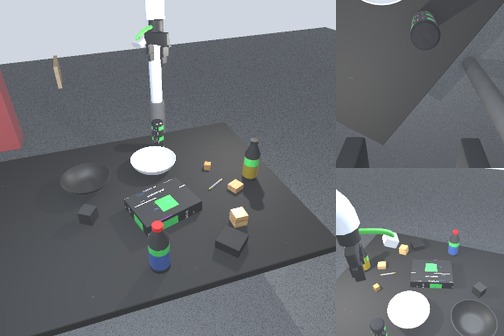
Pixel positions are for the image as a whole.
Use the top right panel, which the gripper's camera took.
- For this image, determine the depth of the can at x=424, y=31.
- about 34 centimeters
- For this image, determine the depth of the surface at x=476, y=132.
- about 147 centimeters
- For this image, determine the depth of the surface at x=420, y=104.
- about 135 centimeters
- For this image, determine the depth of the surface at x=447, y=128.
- about 145 centimeters
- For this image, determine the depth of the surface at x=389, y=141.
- about 150 centimeters
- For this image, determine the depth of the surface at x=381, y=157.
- about 158 centimeters
